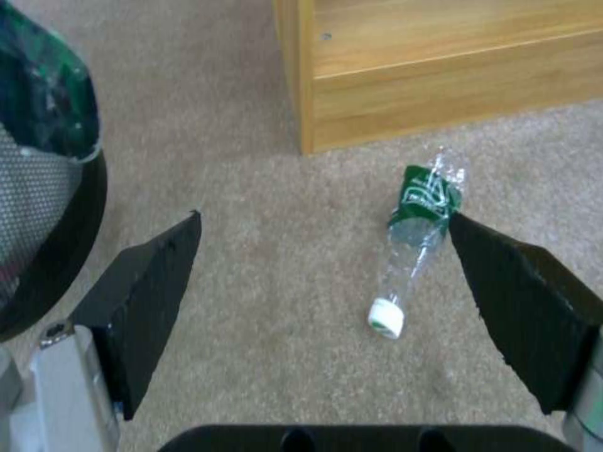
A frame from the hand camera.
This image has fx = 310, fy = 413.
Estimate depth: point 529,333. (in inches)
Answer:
3.3
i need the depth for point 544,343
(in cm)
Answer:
7.8
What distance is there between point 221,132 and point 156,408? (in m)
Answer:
0.292
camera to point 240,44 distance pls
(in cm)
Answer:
55.9
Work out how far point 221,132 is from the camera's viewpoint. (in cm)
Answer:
45.8
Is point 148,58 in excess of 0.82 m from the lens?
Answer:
No
